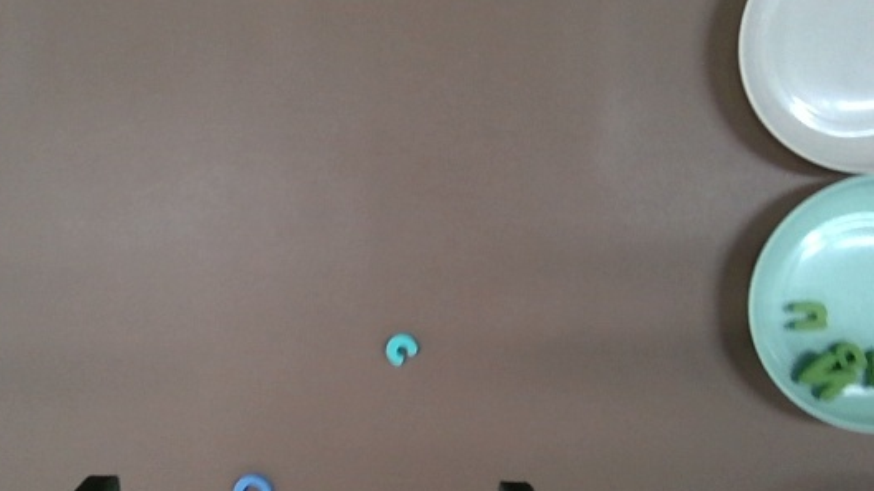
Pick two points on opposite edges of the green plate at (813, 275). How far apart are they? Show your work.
Physical size ~ 16.7 cm
Edge pixels: (811, 197), (811, 414)
Size in the image = 414 - 197 = 217 px
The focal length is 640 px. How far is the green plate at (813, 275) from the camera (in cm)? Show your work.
Distance = focal length * physical size / size in the image = 640 * 16.7 / 217 = 49.3 cm
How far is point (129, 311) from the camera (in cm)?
56.3
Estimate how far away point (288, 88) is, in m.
0.538
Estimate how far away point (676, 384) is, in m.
0.525
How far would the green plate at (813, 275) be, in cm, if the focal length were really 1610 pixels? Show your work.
Distance = focal length * physical size / size in the image = 1610 * 16.7 / 217 = 123.9 cm
